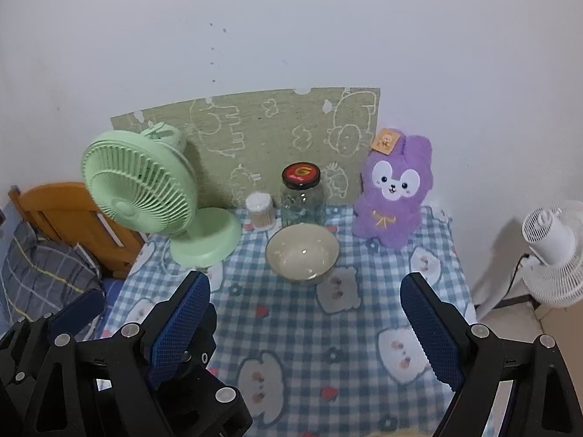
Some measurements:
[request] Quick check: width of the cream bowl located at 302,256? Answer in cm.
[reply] roughly 12.6 centimetres
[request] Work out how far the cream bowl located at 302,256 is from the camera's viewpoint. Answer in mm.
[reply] Depth: 482 millimetres.
